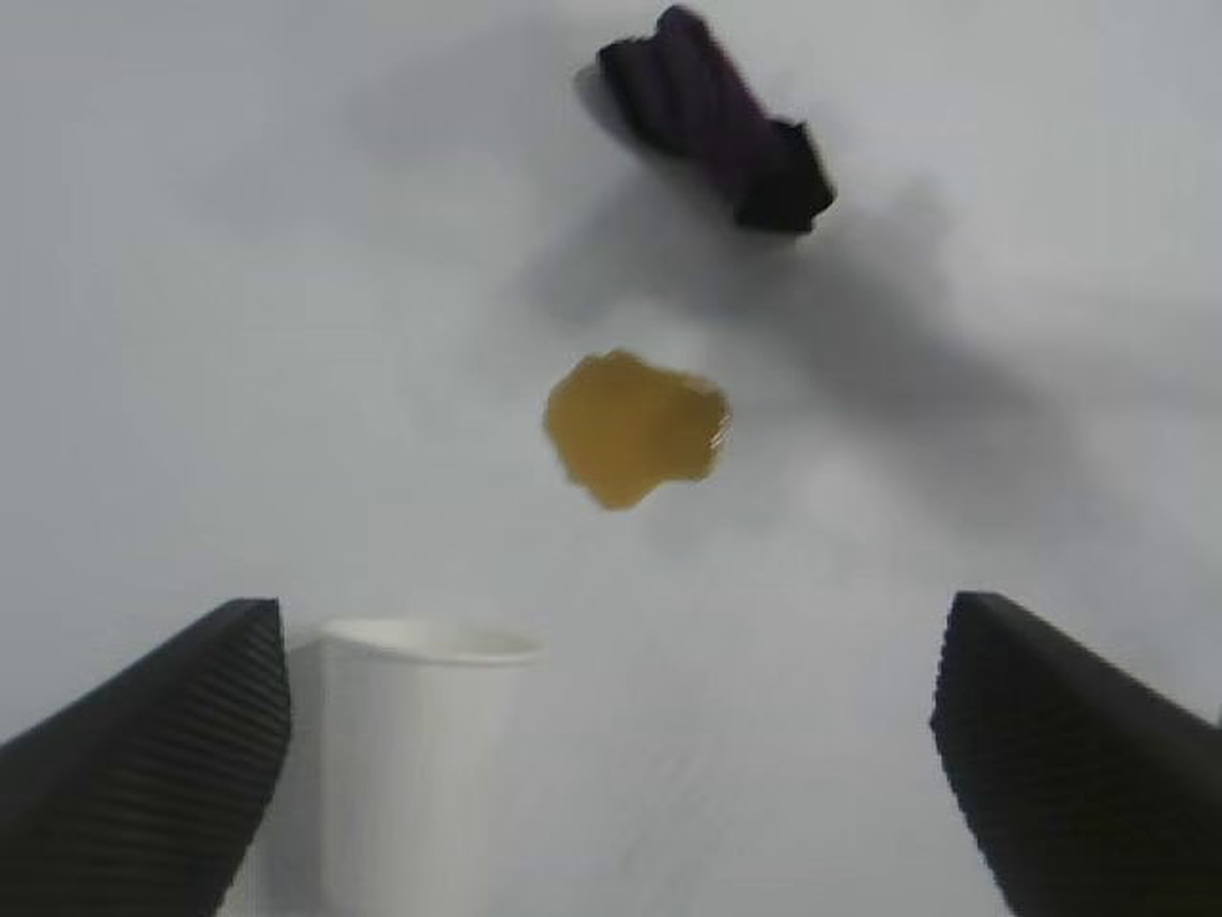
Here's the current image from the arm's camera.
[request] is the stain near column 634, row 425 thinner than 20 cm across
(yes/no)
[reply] Yes
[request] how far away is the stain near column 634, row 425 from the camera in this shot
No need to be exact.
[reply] About 0.41 m from the camera.
